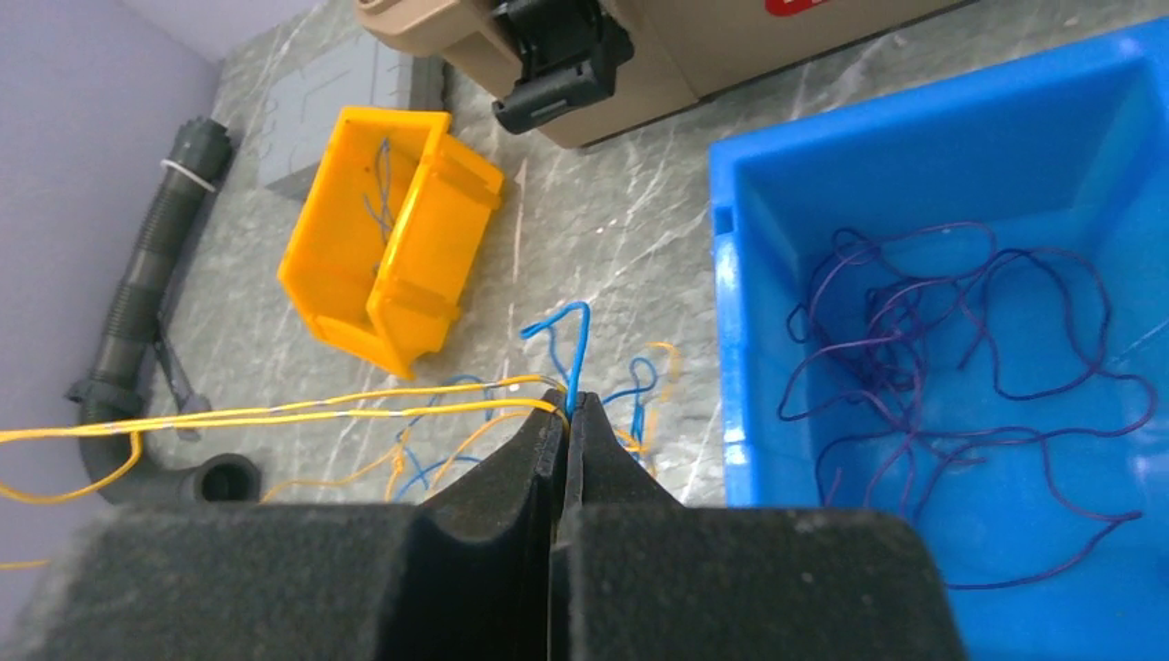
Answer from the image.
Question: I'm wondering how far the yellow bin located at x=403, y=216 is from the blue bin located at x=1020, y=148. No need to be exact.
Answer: 33 cm

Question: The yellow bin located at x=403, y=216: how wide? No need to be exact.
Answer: 13 cm

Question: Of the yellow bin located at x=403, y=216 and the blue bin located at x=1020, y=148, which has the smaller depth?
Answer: the blue bin

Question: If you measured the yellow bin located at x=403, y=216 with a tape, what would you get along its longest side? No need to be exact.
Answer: 19 cm

